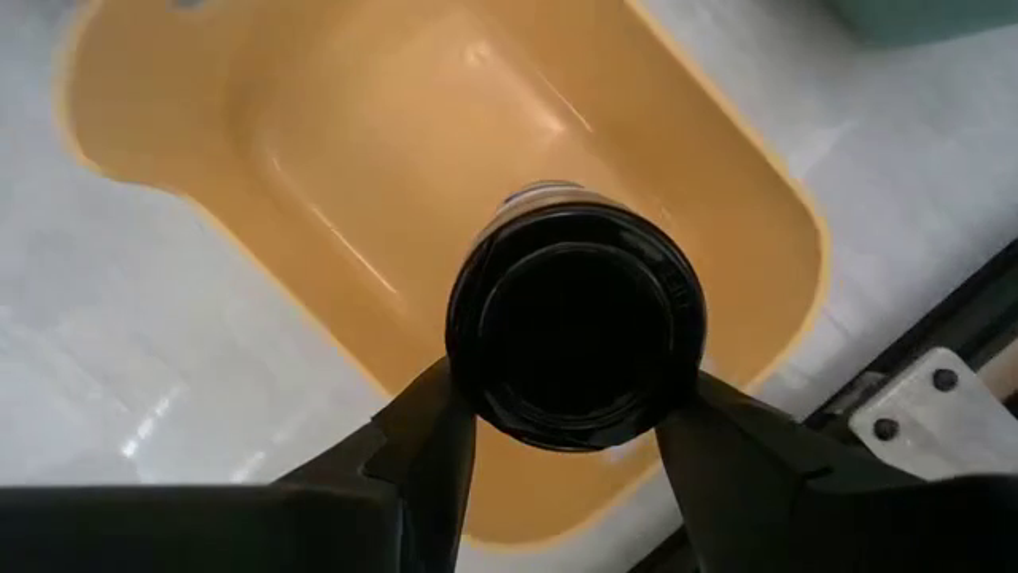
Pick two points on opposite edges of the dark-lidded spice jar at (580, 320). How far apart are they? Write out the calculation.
Actual size ≈ 4.1 cm
Opposite edges: (520, 441), (634, 213)
Apparent size = √((634 − 520)² + (441 − 213)²) = 255 px
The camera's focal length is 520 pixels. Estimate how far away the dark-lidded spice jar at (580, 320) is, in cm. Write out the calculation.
Distance from the camera = focal length × actual size / apparent size = 520 × 4.1 / 255 = 8.4 cm
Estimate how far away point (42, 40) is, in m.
0.22
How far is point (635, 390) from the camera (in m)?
0.08
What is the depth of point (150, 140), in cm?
16.6
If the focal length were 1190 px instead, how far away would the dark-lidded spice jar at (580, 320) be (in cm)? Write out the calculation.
Distance from the camera = focal length × actual size / apparent size = 1190 × 4.1 / 255 = 19.1 cm
